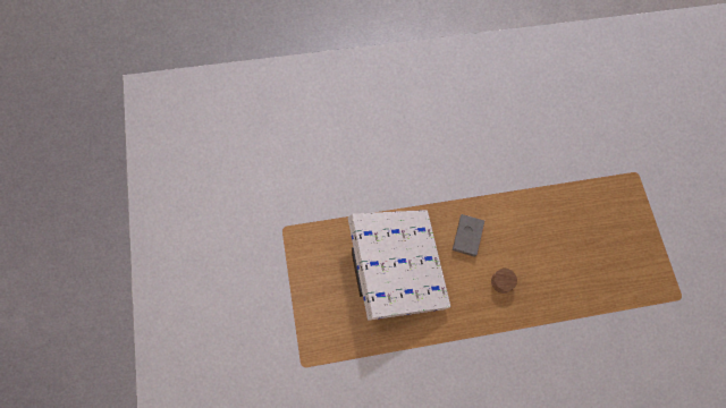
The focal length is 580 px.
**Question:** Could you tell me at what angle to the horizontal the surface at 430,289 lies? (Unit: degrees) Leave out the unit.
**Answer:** 21

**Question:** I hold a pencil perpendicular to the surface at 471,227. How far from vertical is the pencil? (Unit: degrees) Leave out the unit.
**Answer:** 7

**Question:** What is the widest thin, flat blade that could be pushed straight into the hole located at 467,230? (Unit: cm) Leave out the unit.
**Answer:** 1.5

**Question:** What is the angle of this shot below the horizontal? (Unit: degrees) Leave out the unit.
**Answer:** 71

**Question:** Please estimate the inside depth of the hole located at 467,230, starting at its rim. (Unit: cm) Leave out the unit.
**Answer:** 0.3

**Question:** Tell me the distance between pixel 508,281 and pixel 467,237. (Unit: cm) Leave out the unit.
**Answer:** 9.9

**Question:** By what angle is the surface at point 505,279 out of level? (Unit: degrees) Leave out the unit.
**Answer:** 0

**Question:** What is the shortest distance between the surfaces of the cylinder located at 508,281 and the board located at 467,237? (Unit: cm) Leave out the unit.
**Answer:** 4.1

